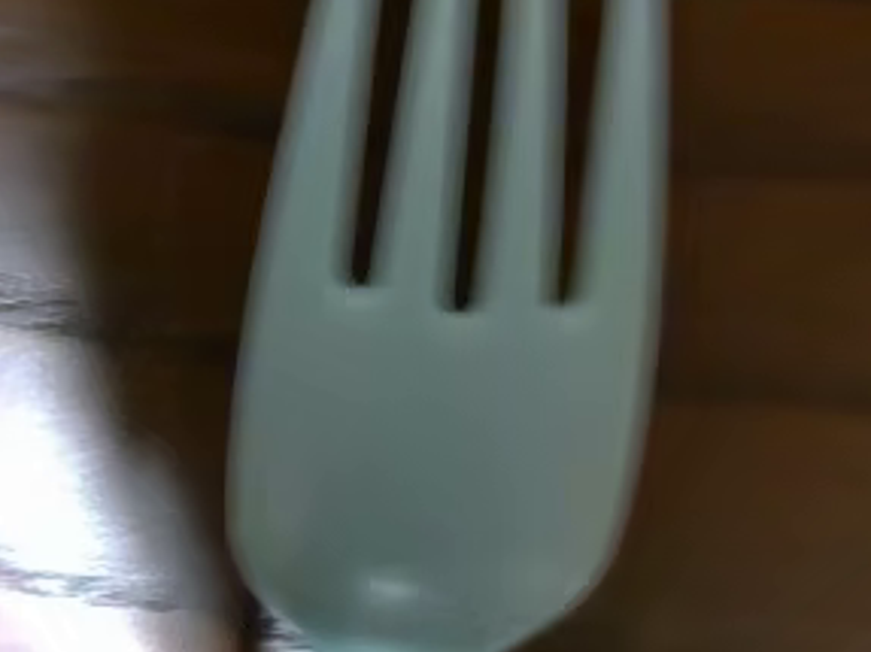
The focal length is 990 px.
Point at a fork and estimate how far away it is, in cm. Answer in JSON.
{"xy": [435, 441], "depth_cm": 6.2}
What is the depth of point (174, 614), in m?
0.085
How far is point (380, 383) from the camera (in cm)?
6.0
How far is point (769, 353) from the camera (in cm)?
7.1
